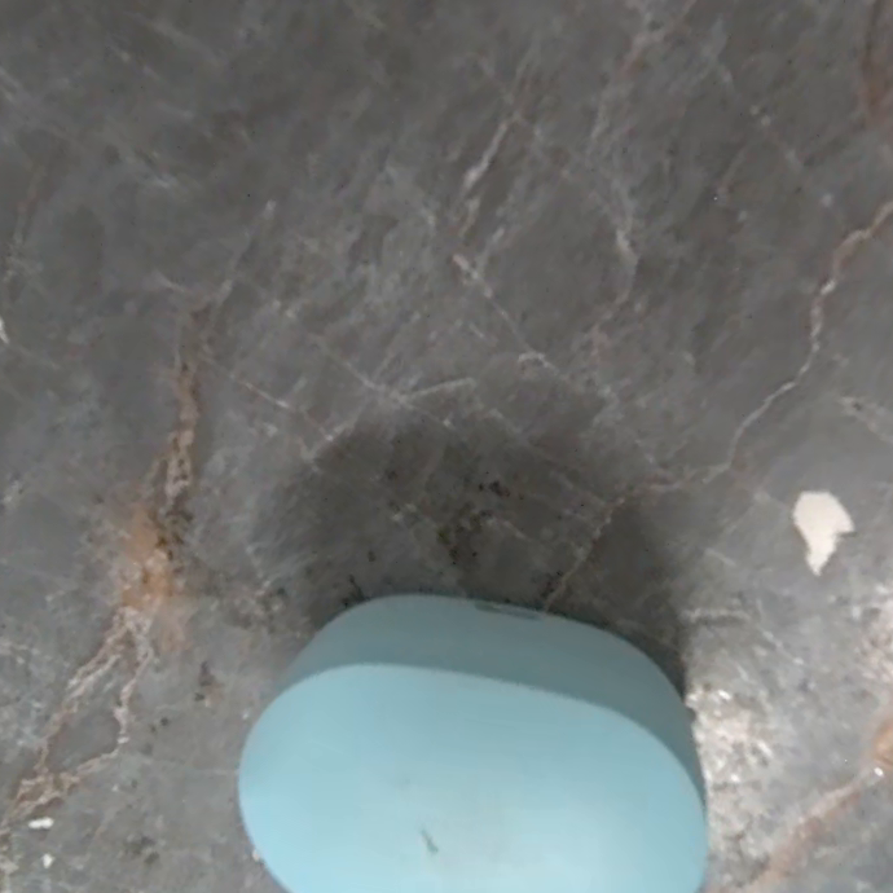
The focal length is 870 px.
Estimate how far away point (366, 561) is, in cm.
12.5
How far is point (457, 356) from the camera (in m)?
0.114
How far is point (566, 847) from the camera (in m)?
0.107
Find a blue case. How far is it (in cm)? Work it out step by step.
Position in the image: (475, 783)
Edge pixels: (248, 734), (707, 826)
Span in the image = sqrt((707 - 248)**2 + (826 - 734)**2) = 468 px
True span ~ 5.8 cm
Depth = focal length * true span / span in the image = 870 * 5.8 / 468 = 10.8 cm
